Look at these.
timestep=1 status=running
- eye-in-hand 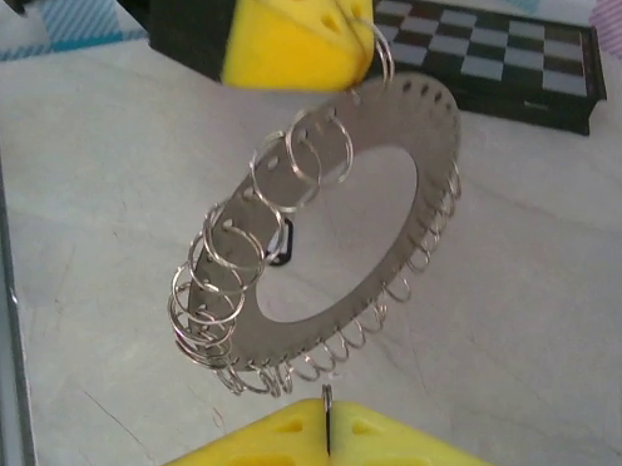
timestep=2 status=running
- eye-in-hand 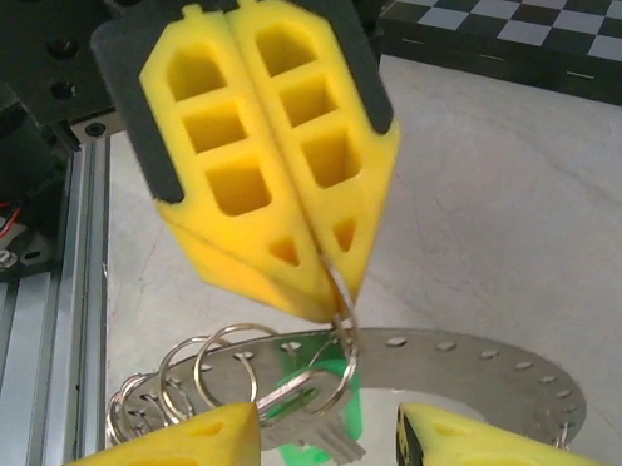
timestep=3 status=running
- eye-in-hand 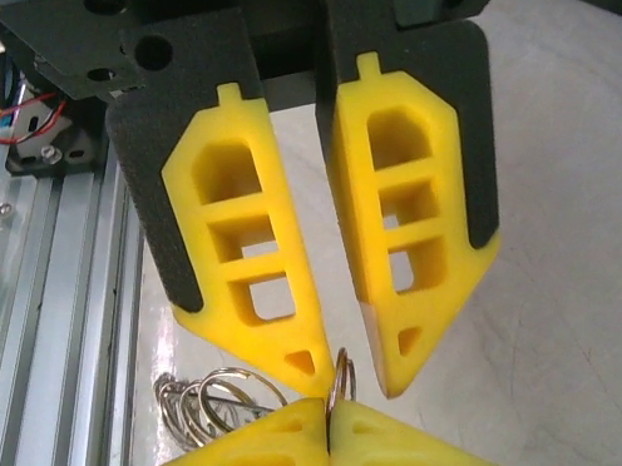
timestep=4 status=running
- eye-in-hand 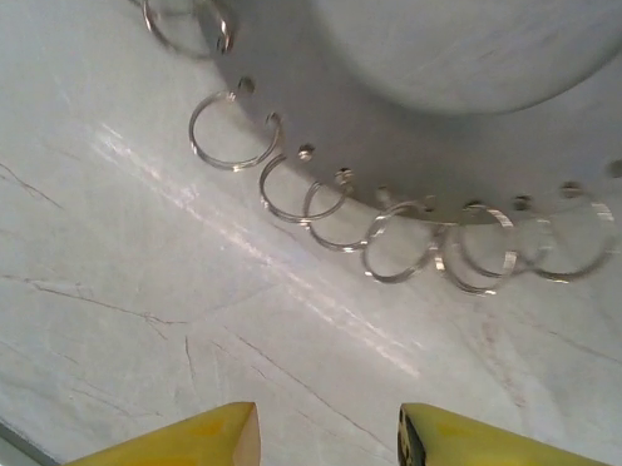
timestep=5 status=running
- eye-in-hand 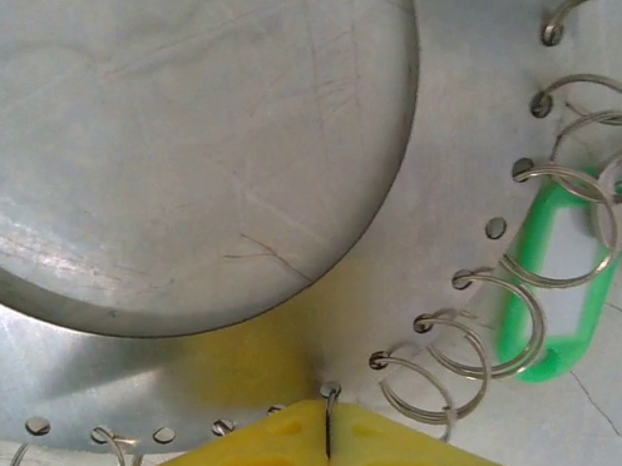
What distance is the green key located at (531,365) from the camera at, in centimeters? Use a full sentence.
The green key located at (531,365) has a depth from the camera of 10.2 cm.
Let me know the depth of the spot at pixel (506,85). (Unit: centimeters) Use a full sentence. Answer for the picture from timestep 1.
The camera is separated from the spot at pixel (506,85) by 47.8 cm.
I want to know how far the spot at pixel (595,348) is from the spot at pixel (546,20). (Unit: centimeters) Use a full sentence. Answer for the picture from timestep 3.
Measured in 3D, the distance from the spot at pixel (595,348) to the spot at pixel (546,20) is 28.1 cm.
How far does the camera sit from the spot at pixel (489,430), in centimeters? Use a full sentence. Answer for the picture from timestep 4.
The camera is separated from the spot at pixel (489,430) by 7.6 cm.
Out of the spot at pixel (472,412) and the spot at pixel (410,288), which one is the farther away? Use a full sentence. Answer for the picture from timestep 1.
Between the spot at pixel (472,412) and the spot at pixel (410,288), the one lying at greater depth is the spot at pixel (410,288).
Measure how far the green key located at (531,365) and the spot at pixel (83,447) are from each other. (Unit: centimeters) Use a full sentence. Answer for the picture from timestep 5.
The estimated distance from the spot at pixel (83,447) to the green key located at (531,365) is 9.4 cm.
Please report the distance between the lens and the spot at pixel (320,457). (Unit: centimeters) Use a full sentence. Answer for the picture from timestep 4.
Along the camera's viewing axis, the spot at pixel (320,457) is 16.1 cm out.
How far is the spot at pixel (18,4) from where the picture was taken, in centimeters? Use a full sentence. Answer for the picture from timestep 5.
The spot at pixel (18,4) is at a depth of 7.1 cm.
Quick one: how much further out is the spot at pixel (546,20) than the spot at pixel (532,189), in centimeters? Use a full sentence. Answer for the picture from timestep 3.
Along the viewing axis, the spot at pixel (546,20) lies beyond the spot at pixel (532,189) by 8.3 cm.
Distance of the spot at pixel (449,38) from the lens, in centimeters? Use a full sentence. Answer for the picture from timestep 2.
The z-distance from the camera to the spot at pixel (449,38) is 47.4 cm.
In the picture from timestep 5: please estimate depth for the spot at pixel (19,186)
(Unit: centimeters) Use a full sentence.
The distance from the camera to the spot at pixel (19,186) is 8.0 cm.
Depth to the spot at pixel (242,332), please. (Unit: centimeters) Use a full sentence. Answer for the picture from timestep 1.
The spot at pixel (242,332) sits 17.2 cm from the camera.
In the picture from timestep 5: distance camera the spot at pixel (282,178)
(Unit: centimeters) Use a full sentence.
The spot at pixel (282,178) is at a depth of 8.5 cm.
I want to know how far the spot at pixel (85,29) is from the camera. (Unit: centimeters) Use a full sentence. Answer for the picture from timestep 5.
Looking through the camera, the spot at pixel (85,29) is about 7.3 cm away.
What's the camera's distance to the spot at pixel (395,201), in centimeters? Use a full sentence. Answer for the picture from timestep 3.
The depth of the spot at pixel (395,201) is 9.6 cm.
